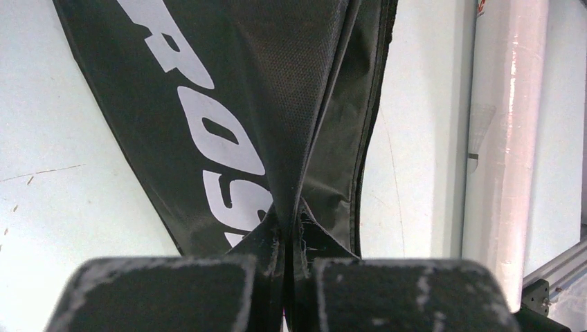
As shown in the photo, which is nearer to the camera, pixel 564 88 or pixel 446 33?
pixel 446 33

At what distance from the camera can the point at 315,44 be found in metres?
0.095

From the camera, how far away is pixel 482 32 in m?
0.341

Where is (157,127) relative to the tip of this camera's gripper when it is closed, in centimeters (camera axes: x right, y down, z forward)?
(-9.5, -4.5, 5.9)

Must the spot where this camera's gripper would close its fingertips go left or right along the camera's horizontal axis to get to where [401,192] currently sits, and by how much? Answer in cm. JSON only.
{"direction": "right", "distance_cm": 12.2}

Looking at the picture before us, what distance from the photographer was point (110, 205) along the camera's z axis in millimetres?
208

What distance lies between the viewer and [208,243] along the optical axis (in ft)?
0.771

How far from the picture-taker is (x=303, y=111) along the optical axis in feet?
0.321

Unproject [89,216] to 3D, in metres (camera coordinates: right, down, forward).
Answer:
(-0.142, 0.034, 0.203)

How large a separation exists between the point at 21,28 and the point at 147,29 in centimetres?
6.8

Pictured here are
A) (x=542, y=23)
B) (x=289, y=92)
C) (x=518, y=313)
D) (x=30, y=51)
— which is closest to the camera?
(x=289, y=92)

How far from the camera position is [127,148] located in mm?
206

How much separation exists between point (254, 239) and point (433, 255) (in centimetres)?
34.9

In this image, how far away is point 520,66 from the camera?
0.321m

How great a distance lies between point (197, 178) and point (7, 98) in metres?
0.121

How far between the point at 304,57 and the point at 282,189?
0.045m

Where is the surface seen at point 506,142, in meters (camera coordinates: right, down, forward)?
(0.237, -0.027, 0.331)

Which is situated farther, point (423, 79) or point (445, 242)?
point (445, 242)

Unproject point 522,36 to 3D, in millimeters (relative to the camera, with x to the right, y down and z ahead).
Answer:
(244, -140, 317)

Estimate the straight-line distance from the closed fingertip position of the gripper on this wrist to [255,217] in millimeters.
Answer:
103

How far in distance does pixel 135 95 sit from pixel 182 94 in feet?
0.099

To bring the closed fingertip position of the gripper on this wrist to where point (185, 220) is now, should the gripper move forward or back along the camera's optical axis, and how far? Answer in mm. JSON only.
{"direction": "forward", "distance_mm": 77}

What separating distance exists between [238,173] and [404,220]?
20.8cm

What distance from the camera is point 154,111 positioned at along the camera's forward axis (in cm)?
20.6

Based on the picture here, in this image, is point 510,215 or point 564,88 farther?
point 564,88

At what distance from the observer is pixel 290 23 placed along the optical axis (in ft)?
0.315

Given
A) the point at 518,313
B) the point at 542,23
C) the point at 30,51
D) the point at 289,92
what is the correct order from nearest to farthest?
the point at 289,92, the point at 30,51, the point at 542,23, the point at 518,313
